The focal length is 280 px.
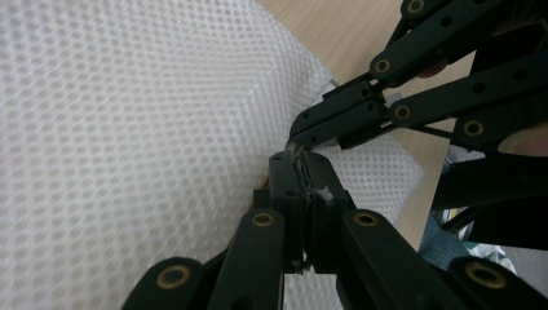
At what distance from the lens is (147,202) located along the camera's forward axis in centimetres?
10.5

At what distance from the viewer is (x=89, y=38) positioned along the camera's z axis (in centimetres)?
10.8

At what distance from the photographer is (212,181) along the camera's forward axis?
0.387 ft

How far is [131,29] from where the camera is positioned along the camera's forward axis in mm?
116

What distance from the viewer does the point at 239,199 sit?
0.404ft

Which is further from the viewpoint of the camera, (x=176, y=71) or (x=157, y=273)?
(x=176, y=71)

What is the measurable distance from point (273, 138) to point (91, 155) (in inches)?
2.94

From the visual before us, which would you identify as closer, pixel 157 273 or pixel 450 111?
pixel 157 273

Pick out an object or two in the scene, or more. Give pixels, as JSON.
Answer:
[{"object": "small tan strip", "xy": [294, 150]}]

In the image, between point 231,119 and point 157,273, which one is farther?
point 231,119

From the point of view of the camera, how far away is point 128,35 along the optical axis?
0.115 metres

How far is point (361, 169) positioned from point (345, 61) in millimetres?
69

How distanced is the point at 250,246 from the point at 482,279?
46 mm

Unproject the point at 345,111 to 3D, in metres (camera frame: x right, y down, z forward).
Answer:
(0.030, -0.018, 0.117)

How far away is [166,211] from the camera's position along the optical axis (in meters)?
0.108

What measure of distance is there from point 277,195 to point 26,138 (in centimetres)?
8.6

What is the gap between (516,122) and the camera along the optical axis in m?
0.083

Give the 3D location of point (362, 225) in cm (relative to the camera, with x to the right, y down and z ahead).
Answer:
(2.1, 1.6, 6.5)
